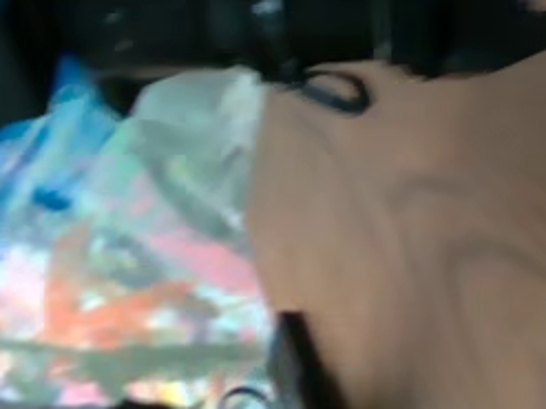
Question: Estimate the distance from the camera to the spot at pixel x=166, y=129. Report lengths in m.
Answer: 1.28 metres.

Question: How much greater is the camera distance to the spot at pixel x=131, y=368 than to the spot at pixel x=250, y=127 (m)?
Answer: 0.22 metres.

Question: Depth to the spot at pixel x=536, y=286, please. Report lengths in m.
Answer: 0.30 metres.

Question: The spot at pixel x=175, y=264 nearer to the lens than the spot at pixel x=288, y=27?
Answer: No.

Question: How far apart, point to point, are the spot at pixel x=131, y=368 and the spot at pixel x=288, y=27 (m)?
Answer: 1.39 metres.

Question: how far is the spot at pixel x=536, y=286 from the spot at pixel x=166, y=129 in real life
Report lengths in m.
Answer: 1.04 metres.

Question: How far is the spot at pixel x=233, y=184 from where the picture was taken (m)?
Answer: 1.35 metres.

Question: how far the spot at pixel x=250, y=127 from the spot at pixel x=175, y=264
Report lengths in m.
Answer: 0.32 metres.

